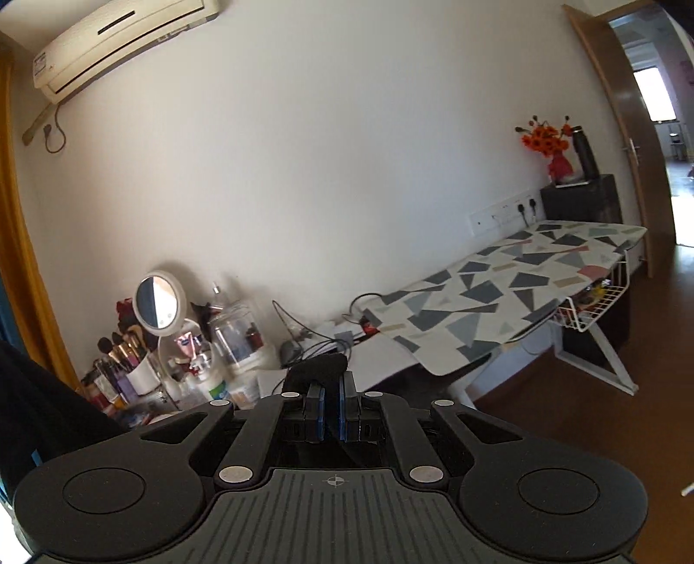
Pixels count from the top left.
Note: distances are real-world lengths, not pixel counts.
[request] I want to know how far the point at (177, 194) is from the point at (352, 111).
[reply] I get 71.1 cm.
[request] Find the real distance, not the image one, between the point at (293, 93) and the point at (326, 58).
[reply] My estimate is 21.4 cm.
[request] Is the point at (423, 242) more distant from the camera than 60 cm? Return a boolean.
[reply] true
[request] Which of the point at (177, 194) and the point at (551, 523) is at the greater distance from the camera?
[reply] That's the point at (177, 194).
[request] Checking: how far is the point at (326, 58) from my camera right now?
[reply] Looks like 102.2 cm.
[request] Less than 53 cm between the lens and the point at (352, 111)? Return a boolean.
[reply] false
